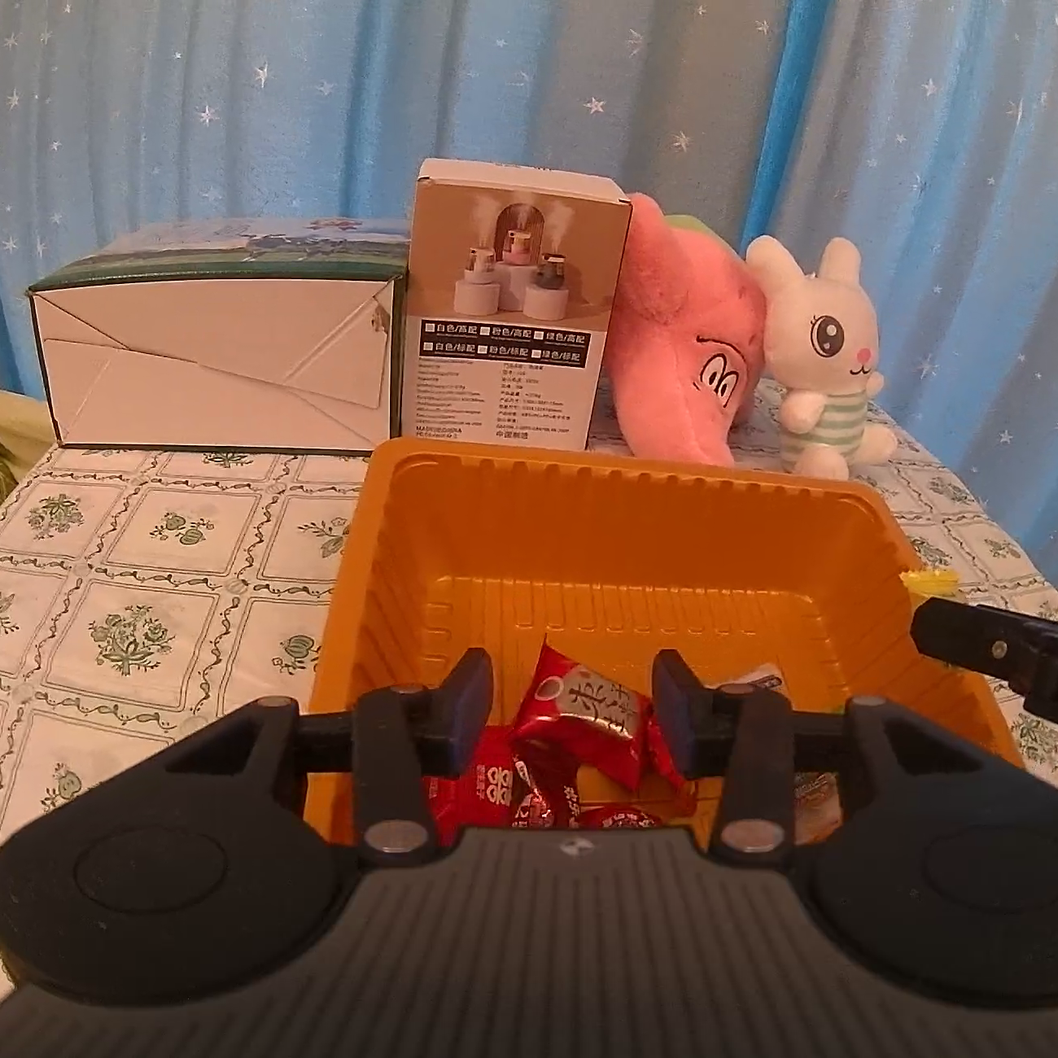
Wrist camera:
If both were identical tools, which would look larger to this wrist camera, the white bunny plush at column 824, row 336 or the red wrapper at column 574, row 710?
the red wrapper
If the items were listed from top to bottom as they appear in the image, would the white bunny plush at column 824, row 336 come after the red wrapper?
no
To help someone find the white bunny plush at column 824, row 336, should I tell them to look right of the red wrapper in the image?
yes
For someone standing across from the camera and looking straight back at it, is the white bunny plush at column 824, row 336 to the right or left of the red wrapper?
left
